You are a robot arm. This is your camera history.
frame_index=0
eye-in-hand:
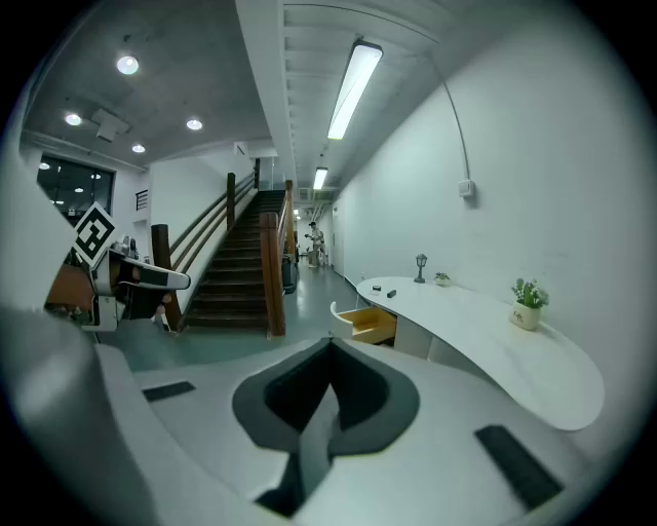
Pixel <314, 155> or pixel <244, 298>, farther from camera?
pixel <314, 155>
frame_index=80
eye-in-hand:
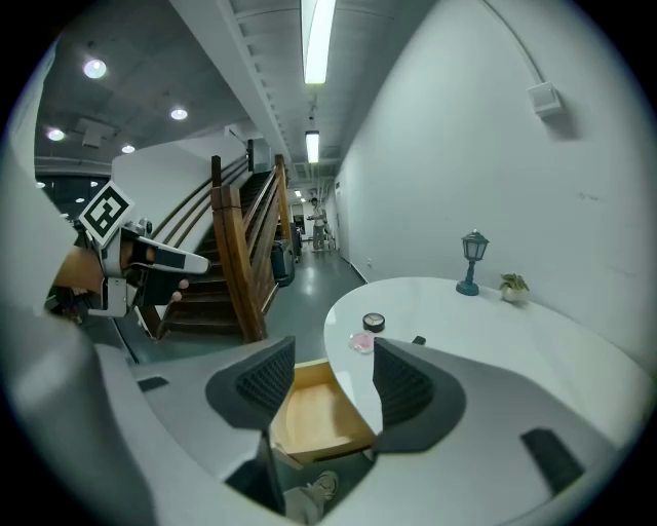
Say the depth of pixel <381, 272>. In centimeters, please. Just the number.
165
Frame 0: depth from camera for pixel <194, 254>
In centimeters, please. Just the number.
197
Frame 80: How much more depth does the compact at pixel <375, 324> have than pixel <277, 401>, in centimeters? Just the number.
23
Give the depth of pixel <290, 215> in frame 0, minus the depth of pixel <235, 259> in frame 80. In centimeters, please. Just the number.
245
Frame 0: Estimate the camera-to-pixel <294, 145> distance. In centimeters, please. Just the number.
223
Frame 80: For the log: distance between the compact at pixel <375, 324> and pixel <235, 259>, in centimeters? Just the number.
105
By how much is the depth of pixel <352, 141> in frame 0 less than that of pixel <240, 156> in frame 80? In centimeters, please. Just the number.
164
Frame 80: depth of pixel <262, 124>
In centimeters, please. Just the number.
161
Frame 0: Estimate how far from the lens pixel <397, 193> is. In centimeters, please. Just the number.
144
